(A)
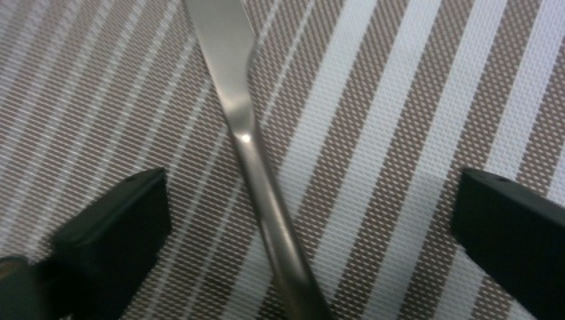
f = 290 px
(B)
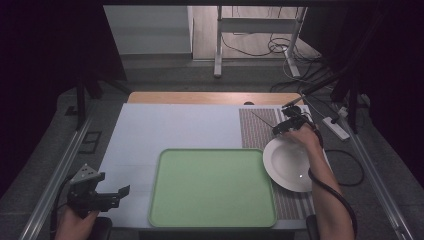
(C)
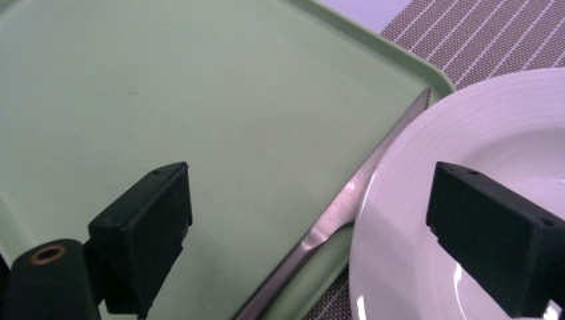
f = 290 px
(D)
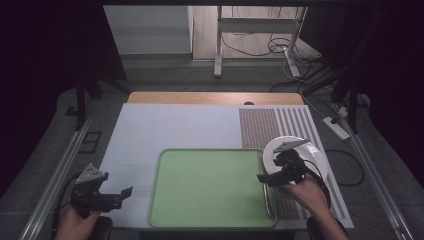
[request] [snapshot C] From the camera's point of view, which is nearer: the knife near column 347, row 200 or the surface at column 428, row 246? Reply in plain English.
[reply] The knife near column 347, row 200 and the surface at column 428, row 246 differ in depth, and the closer of them is the surface at column 428, row 246.
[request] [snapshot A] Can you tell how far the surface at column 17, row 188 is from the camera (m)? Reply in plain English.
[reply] The z-distance from the camera to the surface at column 17, row 188 is 0.108 meters.
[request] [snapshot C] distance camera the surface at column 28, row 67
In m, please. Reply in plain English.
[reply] The range from the camera to the surface at column 28, row 67 is 0.243 meters.
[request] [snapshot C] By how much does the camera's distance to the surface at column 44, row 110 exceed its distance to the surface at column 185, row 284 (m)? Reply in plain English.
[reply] The range offset of the surface at column 44, row 110 beyond the surface at column 185, row 284 is 0.058 meters.
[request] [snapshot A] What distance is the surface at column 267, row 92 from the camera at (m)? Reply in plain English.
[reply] From where the picture was taken, the surface at column 267, row 92 is about 0.107 meters away.
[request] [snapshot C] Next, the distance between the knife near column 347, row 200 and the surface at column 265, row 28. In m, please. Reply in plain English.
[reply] Measured point to point, the knife near column 347, row 200 and the surface at column 265, row 28 are 0.145 meters apart.
